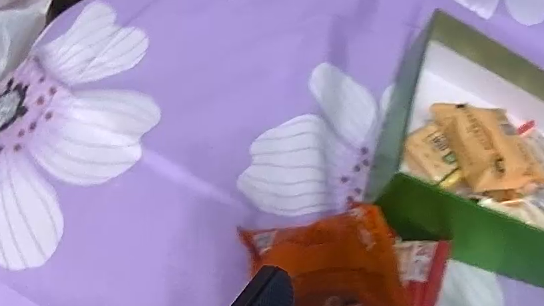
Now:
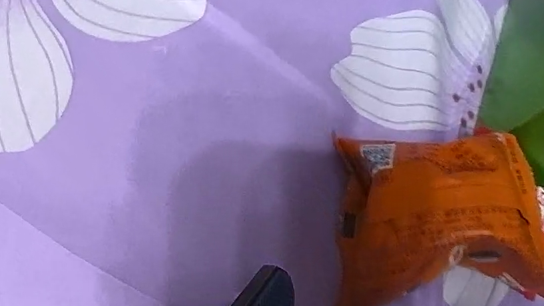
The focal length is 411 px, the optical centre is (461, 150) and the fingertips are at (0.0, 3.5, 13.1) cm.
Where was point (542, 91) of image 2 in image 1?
[391, 167]
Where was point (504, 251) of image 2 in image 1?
[359, 299]
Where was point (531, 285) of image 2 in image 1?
out of view
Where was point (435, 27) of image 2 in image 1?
[317, 126]
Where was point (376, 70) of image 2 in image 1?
[273, 172]
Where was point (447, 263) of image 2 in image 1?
out of view
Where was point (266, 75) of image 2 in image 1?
[189, 192]
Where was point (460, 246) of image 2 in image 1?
[333, 298]
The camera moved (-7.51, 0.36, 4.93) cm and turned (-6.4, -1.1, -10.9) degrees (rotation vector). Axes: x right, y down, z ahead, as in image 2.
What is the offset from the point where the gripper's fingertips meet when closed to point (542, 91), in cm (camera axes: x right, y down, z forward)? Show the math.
Same point in image 1: (391, 167)
Lens distortion: small
Corrected for the turn = (391, 167) rotated by (6.4, 1.1, 10.9) degrees = (401, 109)
Parallax in x = 401 - 542 = -141 px
Pixels from centre = 401 - 461 = -60 px
Depth = (focal length × move right - pixels from centre × move ahead) / parallax = (411 × (-7.51) - (-60) × 4.93) / (-141) = (-3086.61 - (-295.8)) / (-141) = -2790.81 / (-141) = 19.8 cm
Right of the camera = (x - centre x) × depth / focal length = (542 - 461) × 19.8 / 411 = 3.9 cm
Down from the camera = (y - centre y) × depth / focal length = (91 - 150) × 19.8 / 411 = -2.8 cm
From the fingertips = (right, down, depth) - fingertips = (3.9, -2.8, 19.8) - (0.0, 3.5, 13.1) = (3.9, -6.3, 6.7) cm
Would the fingertips close on that exact spot? no
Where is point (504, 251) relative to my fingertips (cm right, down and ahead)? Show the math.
Same point in image 1: (359, 299)
Lens distortion: too large to triangulate
Depth by eye ≈ 14.3 cm
Right of the camera = (x - centre x) × depth / focal length = (504 - 461) × 14.3 / 411 = 1.5 cm
Down from the camera = (y - centre y) × depth / focal length = (251 - 150) × 14.3 / 411 = 3.5 cm
From the fingertips = (right, down, depth) - fingertips = (1.5, 3.5, 14.3) - (0.0, 3.5, 13.1) = (1.5, 0.0, 1.2) cm
Would the fingertips close on that exact spot? maybe
